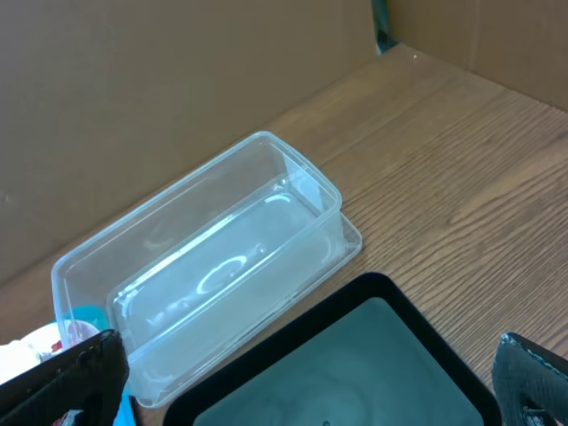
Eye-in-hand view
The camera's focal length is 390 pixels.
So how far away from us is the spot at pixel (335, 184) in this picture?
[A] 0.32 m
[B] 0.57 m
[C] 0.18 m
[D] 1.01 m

[B] 0.57 m

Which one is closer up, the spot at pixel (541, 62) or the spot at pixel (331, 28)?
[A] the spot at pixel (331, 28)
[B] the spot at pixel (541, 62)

[B] the spot at pixel (541, 62)

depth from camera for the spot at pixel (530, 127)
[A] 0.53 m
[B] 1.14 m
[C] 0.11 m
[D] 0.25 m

[A] 0.53 m

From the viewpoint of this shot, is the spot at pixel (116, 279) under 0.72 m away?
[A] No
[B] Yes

[B] Yes

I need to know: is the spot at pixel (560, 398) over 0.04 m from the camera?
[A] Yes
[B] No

[A] Yes

